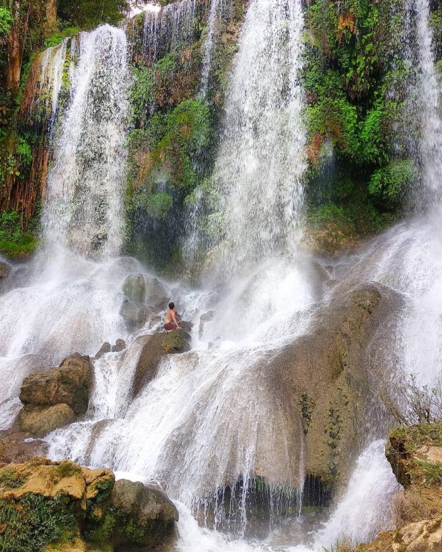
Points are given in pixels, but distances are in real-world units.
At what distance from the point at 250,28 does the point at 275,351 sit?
14249mm

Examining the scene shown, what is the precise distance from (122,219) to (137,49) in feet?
24.3

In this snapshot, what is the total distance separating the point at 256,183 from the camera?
17896 millimetres

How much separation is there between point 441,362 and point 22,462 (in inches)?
310

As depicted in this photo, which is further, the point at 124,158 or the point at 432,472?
the point at 124,158

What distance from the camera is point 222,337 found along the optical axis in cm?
1387

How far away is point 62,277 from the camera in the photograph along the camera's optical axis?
18611mm

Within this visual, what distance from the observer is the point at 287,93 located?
18228mm

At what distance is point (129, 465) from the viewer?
956cm

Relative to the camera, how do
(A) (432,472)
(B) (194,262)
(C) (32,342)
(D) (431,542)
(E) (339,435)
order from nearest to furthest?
(D) (431,542) < (A) (432,472) < (E) (339,435) < (C) (32,342) < (B) (194,262)

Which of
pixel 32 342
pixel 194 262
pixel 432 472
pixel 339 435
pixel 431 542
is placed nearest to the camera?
pixel 431 542

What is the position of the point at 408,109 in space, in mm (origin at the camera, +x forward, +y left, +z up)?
(16727, -6109, 5436)

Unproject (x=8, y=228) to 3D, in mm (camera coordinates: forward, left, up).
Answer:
(20219, 8410, 1872)

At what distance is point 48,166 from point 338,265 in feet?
40.4

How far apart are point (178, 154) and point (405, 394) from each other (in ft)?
43.1

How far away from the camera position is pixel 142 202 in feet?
62.8

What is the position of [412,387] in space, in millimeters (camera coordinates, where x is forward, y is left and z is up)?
(8114, -3049, -1774)

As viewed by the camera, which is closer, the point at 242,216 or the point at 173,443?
the point at 173,443

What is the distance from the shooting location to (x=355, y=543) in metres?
7.00

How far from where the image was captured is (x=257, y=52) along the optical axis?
19054mm

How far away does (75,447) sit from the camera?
10.4m

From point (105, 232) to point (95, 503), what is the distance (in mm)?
13603

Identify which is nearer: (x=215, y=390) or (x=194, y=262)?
(x=215, y=390)
